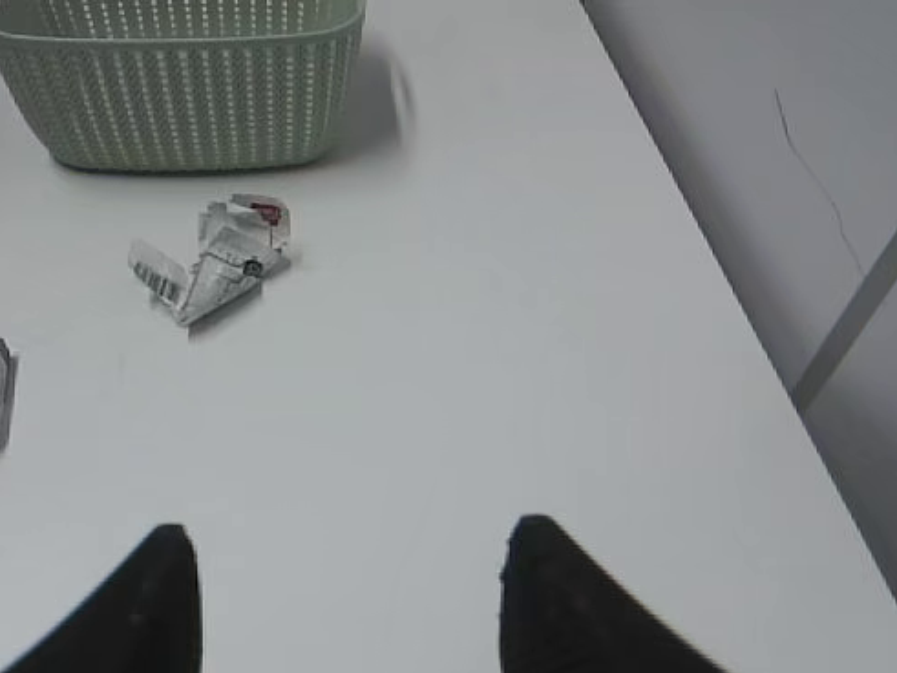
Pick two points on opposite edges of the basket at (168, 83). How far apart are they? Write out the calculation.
Physical size ≈ 17.7 cm
Opposite edges: (8, 86), (349, 86)
Size in the image = 349 - 8 = 341 px
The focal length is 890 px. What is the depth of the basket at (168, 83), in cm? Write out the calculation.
Distance from the camera = focal length · physical size / size in the image = 890 · 17.7 / 341 = 46.2 cm
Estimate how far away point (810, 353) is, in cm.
45.2
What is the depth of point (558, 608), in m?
0.096
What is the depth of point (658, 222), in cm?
49.6
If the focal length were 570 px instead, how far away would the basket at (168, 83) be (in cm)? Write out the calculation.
Distance from the camera = focal length · physical size / size in the image = 570 · 17.7 / 341 = 29.6 cm
